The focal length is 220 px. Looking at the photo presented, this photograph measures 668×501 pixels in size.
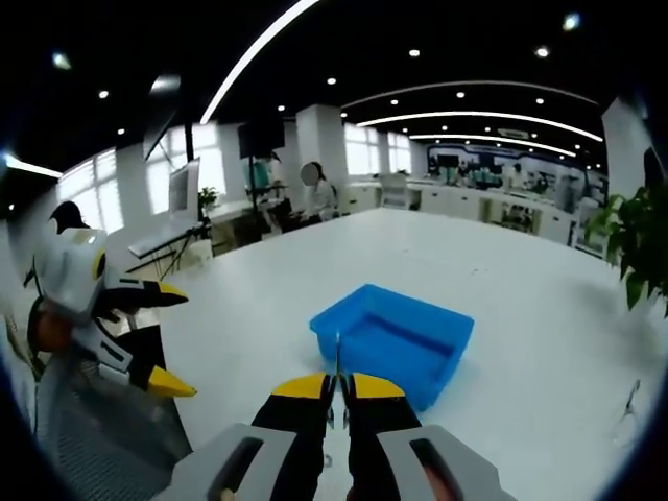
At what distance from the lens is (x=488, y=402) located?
0.163m

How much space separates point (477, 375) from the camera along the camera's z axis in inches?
7.96

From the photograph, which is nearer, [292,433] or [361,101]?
[292,433]

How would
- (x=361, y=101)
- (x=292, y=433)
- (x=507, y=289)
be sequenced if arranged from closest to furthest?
(x=292, y=433)
(x=507, y=289)
(x=361, y=101)

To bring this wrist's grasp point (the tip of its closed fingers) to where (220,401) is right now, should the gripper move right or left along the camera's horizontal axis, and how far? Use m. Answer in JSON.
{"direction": "left", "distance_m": 0.138}

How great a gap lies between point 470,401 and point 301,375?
198 mm

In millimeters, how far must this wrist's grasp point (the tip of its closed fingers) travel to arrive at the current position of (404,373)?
83

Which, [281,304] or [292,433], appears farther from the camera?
[281,304]

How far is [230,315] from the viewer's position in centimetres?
36.3

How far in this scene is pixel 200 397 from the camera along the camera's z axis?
7.87 inches

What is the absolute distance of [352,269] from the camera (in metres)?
0.498

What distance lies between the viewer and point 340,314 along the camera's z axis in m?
0.292

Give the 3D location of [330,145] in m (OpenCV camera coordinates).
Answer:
(-0.110, -2.413, 3.880)

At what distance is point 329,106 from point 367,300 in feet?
15.024

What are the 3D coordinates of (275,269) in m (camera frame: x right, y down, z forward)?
(-0.151, 0.004, 0.533)

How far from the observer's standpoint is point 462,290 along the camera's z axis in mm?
371

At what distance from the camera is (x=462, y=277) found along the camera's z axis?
16.49 inches

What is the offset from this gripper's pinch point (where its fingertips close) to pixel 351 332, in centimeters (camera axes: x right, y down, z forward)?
(1.7, 2.9, 17.7)

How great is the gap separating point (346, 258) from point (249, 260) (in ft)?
0.912

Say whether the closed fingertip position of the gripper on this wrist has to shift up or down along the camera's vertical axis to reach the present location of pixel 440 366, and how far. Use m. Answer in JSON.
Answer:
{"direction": "down", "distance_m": 0.057}

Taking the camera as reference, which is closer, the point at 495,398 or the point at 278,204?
the point at 495,398

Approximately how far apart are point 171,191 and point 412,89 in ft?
13.096

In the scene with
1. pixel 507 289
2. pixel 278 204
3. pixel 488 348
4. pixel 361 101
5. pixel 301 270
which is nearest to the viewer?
pixel 488 348

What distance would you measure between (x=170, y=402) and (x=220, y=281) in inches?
13.57

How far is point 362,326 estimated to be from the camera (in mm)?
313

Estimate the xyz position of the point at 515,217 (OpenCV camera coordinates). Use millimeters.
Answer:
(3499, -989, 3191)

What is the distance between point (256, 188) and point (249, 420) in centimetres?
186.4
